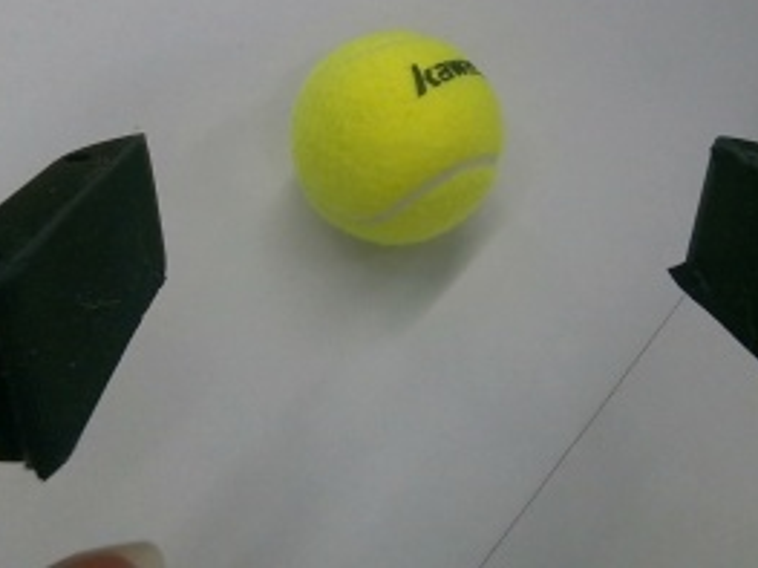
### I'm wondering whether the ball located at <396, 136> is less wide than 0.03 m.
no

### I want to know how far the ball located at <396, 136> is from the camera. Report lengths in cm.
roughly 16.7 cm

